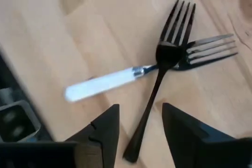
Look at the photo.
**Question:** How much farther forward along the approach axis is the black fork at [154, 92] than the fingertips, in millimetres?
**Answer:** approximately 43 mm

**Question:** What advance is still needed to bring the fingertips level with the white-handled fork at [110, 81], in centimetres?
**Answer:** approximately 5.4 cm

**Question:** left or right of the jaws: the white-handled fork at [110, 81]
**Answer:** left

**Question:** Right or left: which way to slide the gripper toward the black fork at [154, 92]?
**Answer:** right

